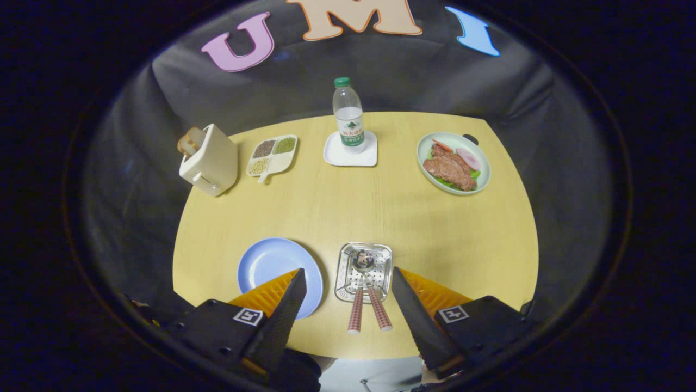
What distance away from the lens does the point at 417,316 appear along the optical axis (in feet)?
0.256

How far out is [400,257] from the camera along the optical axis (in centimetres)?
32.1

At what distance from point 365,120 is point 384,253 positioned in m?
0.455

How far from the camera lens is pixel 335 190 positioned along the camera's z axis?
408 mm

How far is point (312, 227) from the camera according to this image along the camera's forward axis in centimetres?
37.7

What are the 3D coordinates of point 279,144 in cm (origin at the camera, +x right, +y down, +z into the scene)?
(-22.3, -20.5, 48.6)

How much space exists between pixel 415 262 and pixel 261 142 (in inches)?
23.14

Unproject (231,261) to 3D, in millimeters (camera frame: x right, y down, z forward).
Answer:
(-317, 174, 366)

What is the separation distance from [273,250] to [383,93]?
620 mm

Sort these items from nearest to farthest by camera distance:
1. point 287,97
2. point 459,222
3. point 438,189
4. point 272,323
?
point 272,323, point 459,222, point 438,189, point 287,97

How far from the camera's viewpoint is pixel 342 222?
372 mm

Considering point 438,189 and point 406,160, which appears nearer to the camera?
point 438,189

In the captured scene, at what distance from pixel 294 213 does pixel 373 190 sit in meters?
0.190

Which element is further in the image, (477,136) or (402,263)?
(477,136)

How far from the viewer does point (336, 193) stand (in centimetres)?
40.5

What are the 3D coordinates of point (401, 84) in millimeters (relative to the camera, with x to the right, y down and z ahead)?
(158, -440, 437)

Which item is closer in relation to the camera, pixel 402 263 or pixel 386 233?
pixel 402 263

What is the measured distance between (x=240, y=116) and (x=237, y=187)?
40.6cm

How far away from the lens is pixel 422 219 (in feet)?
1.140

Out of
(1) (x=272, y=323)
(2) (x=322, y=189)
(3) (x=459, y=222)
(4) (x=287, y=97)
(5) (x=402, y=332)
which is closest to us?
(1) (x=272, y=323)

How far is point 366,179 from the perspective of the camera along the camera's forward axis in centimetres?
41.1

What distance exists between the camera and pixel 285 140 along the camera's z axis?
490 millimetres

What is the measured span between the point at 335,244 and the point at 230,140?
1.814 feet
